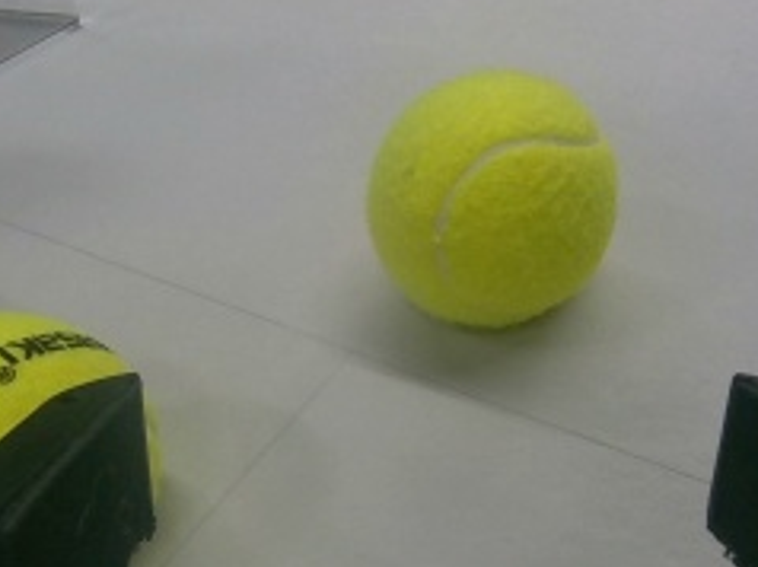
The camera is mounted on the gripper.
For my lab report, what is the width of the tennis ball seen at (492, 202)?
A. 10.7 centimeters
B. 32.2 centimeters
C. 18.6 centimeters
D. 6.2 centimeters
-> D. 6.2 centimeters
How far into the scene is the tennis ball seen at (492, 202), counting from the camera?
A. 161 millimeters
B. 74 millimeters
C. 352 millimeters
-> A. 161 millimeters
